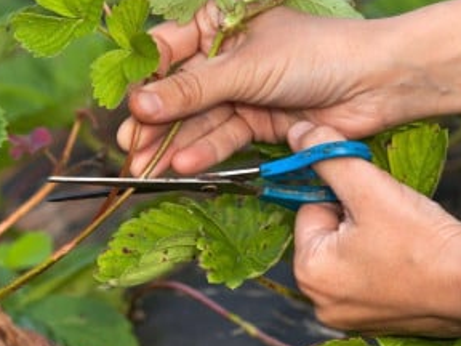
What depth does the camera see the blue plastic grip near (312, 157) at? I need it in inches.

about 44.1 inches

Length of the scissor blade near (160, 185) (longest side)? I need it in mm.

about 112 millimeters

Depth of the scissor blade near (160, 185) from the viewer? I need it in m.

about 1.135 meters

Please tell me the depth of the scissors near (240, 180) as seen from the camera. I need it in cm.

about 114.7 centimeters

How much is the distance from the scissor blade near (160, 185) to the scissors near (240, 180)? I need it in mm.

about 45 millimeters

